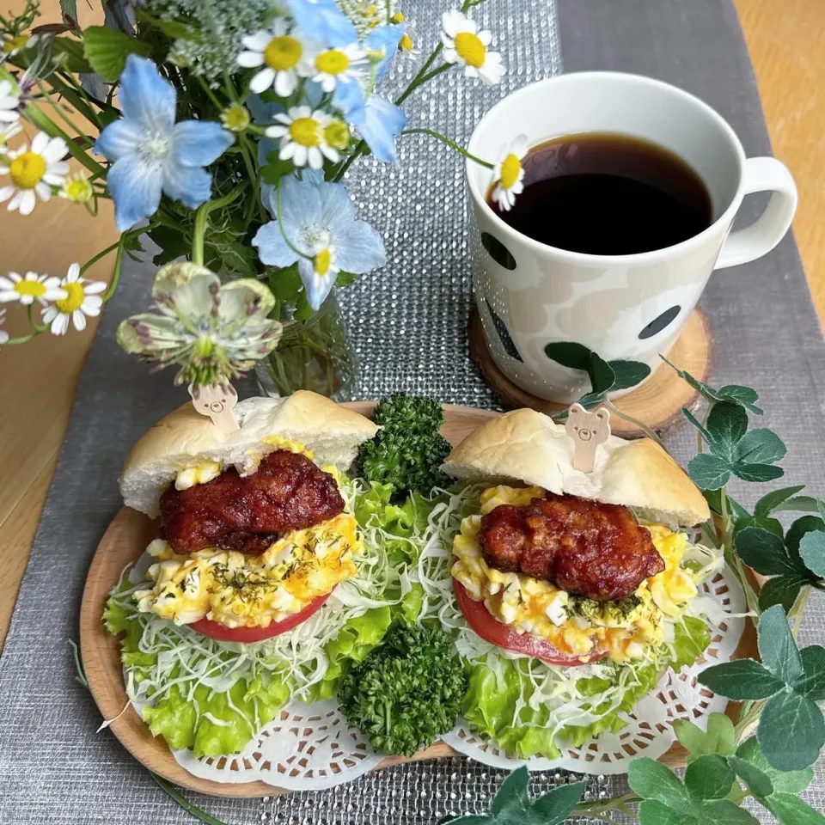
[INFO] the wooden coaster at (638, 401) depth estimate (inches): 16.8
[INFO] the white bread roll at (555, 471) camera depth (inches): 14.6
[INFO] the fried chicken piece at (571, 546) / the sandwich at (246, 570) distance (inches): 4.2
[INFO] the white bread roll at (555, 471) distance from the wooden coaster at (638, 401) (inches): 2.9
